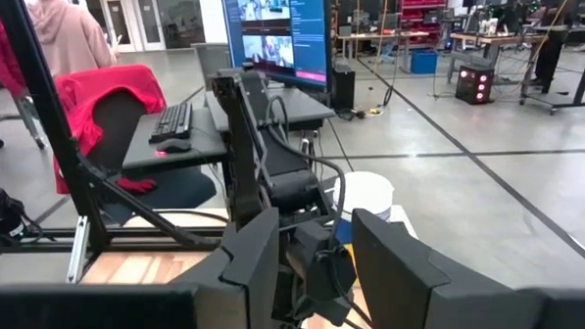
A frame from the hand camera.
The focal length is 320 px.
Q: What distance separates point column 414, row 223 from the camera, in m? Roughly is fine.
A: Roughly 2.28 metres from the viewpoint.
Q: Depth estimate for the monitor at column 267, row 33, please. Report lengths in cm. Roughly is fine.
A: The monitor at column 267, row 33 sits about 119 centimetres away.
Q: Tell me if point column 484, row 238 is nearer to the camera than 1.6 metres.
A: nope
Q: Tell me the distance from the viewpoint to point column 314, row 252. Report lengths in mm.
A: Somewhere near 339 millimetres.
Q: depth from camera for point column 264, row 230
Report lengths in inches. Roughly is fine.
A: That's 3 inches.
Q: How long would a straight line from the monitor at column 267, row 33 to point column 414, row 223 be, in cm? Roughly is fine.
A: My estimate is 172 centimetres.
